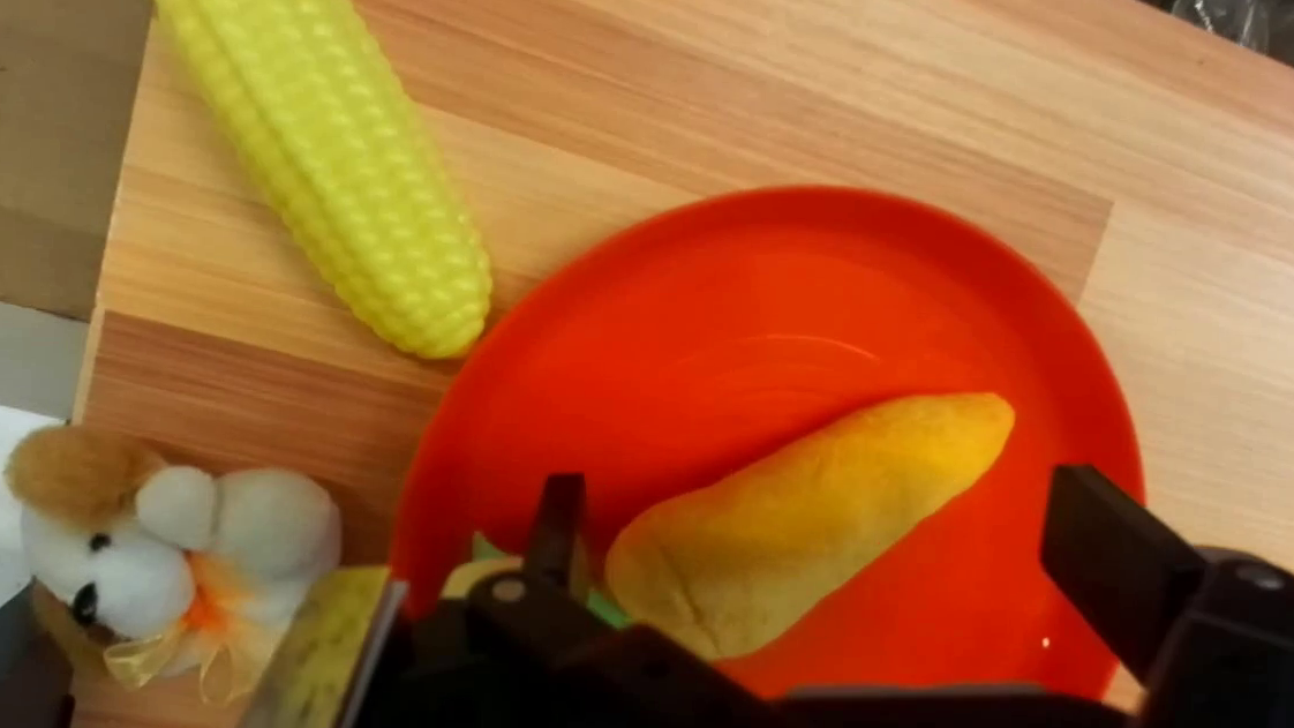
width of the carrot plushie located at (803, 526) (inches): 1.4
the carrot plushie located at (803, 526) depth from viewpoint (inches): 7.5
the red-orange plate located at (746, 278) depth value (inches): 8.0
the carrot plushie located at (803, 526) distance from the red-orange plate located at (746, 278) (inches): 2.4
